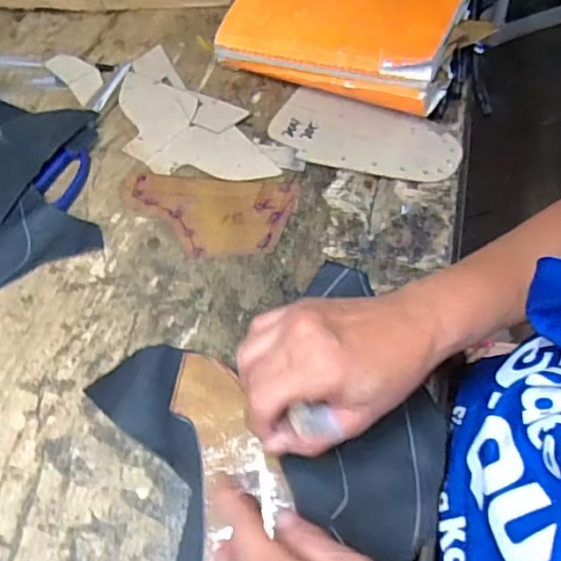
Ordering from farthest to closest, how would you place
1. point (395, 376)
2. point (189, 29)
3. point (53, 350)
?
point (189, 29)
point (53, 350)
point (395, 376)

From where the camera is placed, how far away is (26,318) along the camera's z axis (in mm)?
416

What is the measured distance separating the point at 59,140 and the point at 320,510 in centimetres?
36.2

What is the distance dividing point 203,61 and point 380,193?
231mm

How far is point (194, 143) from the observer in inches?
19.59

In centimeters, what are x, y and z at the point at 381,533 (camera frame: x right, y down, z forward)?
(5.6, 14.2, 32.2)

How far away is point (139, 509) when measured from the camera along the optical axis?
33.9 cm

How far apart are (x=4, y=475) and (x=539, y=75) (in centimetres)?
172.5

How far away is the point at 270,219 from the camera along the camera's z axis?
1.471 ft

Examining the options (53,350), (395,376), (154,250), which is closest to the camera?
(395,376)

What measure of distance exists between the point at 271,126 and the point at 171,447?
287mm

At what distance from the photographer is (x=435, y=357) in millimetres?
314

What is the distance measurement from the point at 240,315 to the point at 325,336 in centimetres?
12.6

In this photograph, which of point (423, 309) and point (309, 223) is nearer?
point (423, 309)

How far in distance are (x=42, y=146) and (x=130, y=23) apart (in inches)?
7.75

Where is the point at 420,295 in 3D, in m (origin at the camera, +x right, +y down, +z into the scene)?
(0.080, 0.008, 0.327)

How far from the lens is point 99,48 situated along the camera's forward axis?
581 mm

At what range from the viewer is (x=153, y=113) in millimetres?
519

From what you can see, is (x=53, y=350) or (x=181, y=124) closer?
(x=53, y=350)

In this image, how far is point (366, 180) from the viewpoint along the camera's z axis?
46.9 cm

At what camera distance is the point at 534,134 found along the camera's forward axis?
158.7 cm

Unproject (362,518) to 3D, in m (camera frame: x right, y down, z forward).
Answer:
(0.046, 0.134, 0.325)
